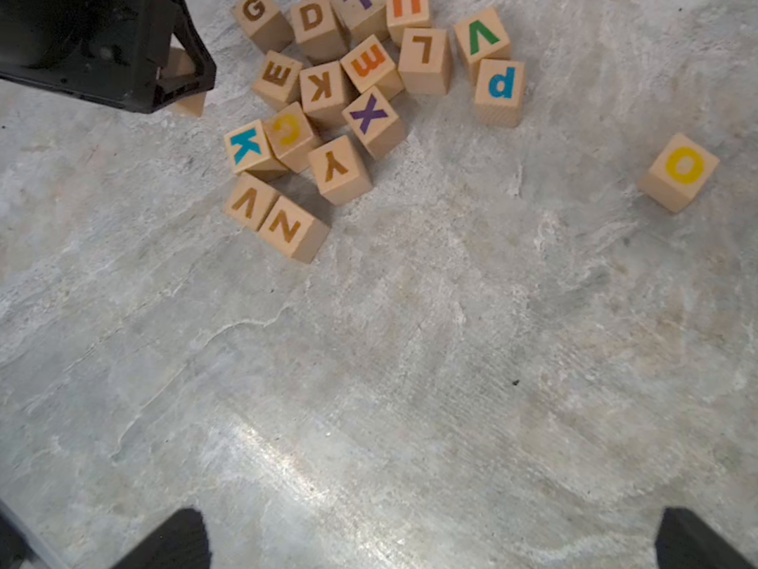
What planar nudge makes the fingers point straight at the light-wood letter block seen at column 374, row 121 in mm? Answer: Relative to where the gripper currently aims, the light-wood letter block seen at column 374, row 121 lies 47 mm to the left and 26 mm up.
From the jaws, how far left or right is the wooden block seen at column 674, row 180 in mm? Answer: Measured left/right from the fingertips, the wooden block seen at column 674, row 180 sits 135 mm to the right.
Along the approach axis only, how far from the fingertips to the light-wood letter block seen at column 374, row 121 in mm? Answer: The approach depth from the fingertips to the light-wood letter block seen at column 374, row 121 is about 259 mm.
Along the gripper's pointing direction, would the wooden block seen at column 674, row 180 lie beyond a 400 mm advance? Answer yes or no. Answer: no
